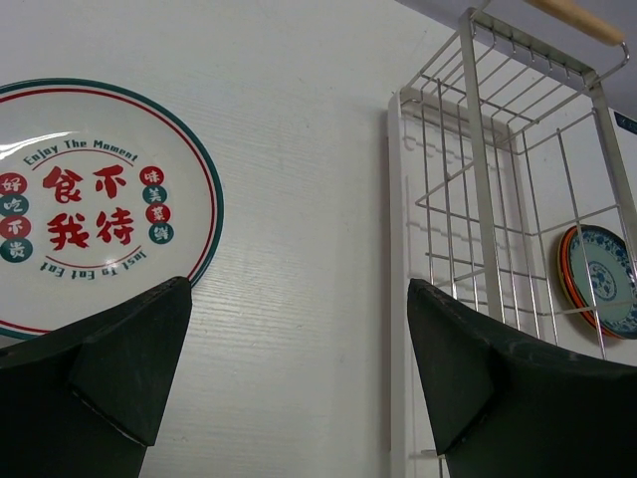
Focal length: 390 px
[request] Tell me the distance from the viewpoint to the spot at pixel (255, 406).
[A] 0.304 meters
[B] 0.164 meters
[C] 0.566 meters
[reply] [A]
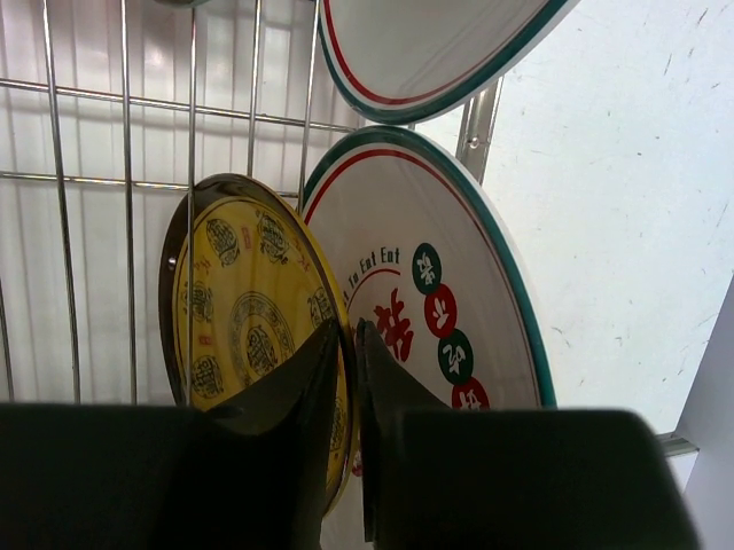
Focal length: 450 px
[request] Tell me the distance from the viewpoint to the spot at pixel (329, 30).
[A] 0.325 meters
[B] 0.185 meters
[C] 0.569 meters
[reply] [B]
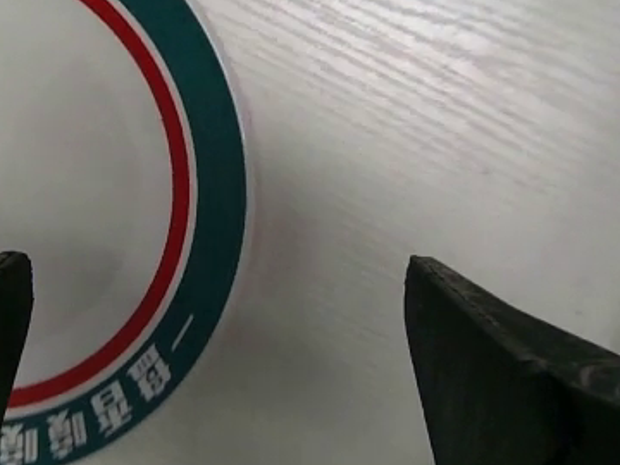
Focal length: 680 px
[request] Tell me the distance from the viewpoint to the spot at pixel (564, 193).
[A] 0.224 meters
[B] 0.392 meters
[reply] [A]
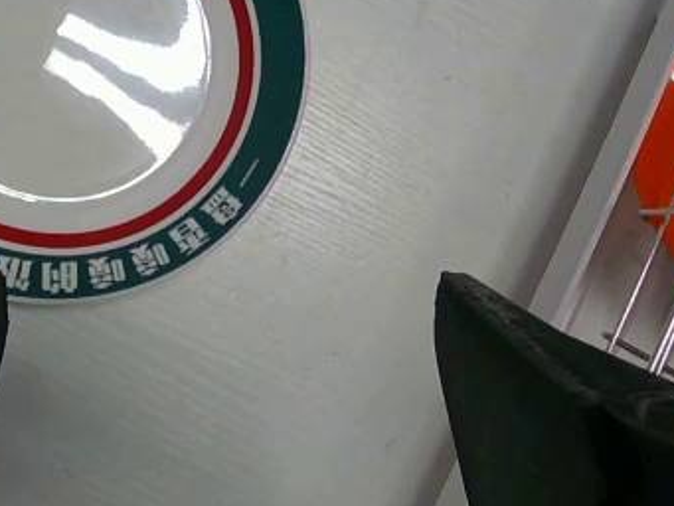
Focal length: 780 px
[request] Tell me the distance from the viewpoint to the spot at pixel (335, 188).
[A] 0.529 meters
[B] 0.347 meters
[reply] [B]
